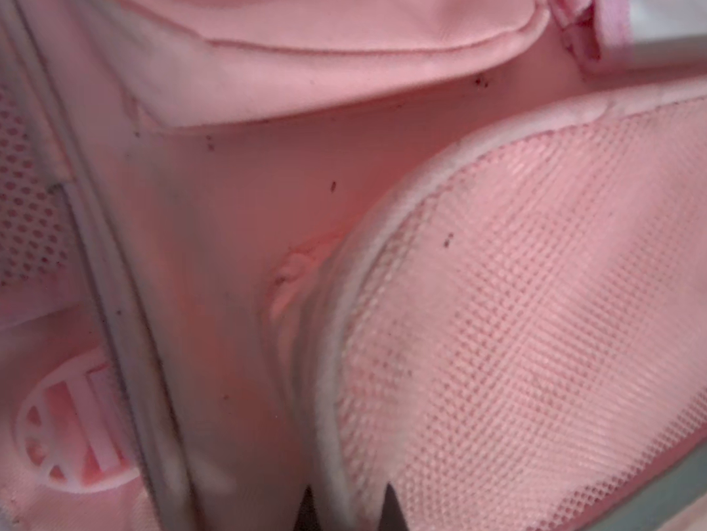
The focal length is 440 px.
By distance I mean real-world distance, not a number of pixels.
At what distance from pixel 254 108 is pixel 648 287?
0.102 m

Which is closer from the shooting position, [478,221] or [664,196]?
[478,221]

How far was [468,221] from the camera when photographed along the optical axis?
3.35 inches

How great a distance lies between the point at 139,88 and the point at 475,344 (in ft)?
0.268

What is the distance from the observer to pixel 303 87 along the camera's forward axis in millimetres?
88

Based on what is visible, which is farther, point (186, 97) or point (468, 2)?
point (468, 2)

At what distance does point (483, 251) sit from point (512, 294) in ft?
0.039

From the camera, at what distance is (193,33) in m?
0.081

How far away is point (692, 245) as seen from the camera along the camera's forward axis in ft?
0.387

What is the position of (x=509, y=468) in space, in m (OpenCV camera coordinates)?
(0.034, 0.042, 0.099)

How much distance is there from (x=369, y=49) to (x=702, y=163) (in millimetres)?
93

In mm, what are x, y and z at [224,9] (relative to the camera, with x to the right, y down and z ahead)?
(-24, -45, 82)

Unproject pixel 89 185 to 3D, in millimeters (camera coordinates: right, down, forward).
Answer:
(-53, -15, 88)

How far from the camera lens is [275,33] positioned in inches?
3.33

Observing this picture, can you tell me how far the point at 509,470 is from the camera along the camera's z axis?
9.9 centimetres

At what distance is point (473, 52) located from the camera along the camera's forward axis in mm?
105

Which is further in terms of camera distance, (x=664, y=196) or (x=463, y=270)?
(x=664, y=196)

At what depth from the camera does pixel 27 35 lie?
0.275 feet

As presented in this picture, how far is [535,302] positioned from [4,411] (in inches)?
5.69

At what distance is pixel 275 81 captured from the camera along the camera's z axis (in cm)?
8.6
